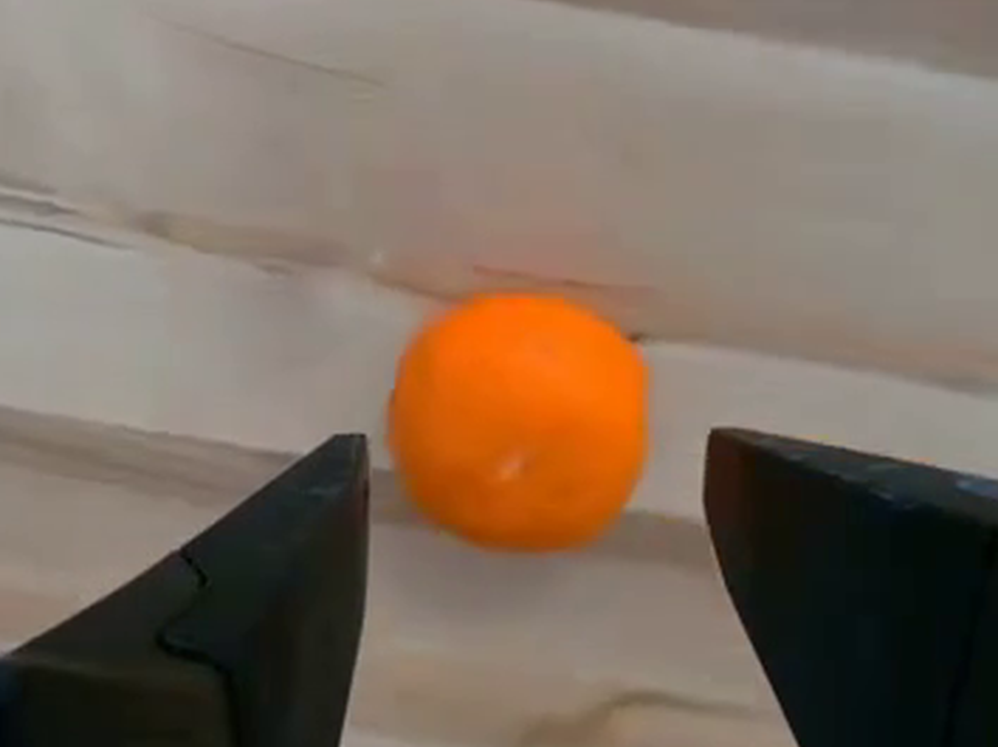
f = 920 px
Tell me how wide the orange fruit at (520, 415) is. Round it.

4 centimeters

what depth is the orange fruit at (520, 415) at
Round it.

15 centimeters

